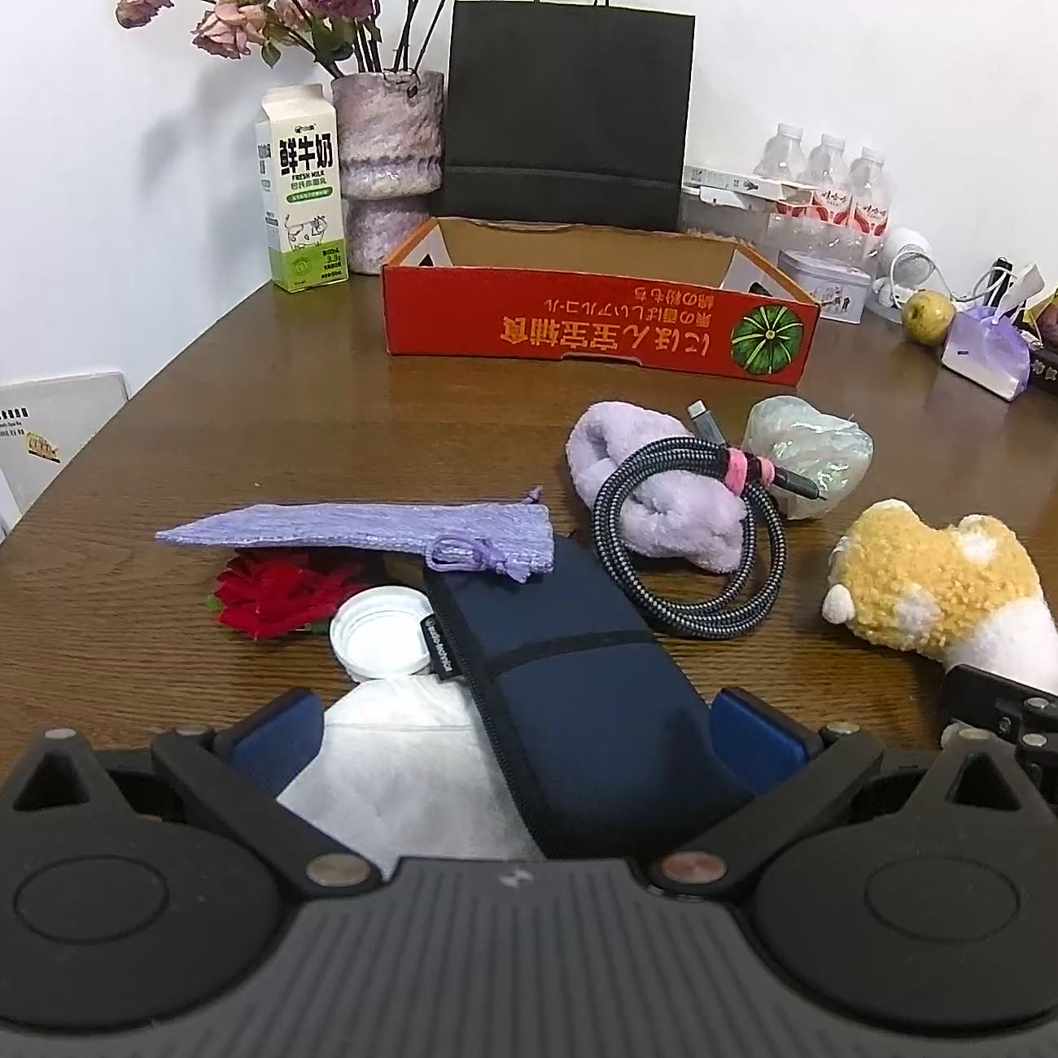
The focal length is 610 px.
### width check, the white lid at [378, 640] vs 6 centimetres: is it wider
No.

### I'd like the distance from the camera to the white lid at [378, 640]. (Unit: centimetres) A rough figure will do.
Around 21 centimetres.

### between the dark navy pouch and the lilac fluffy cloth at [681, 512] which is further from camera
The lilac fluffy cloth.

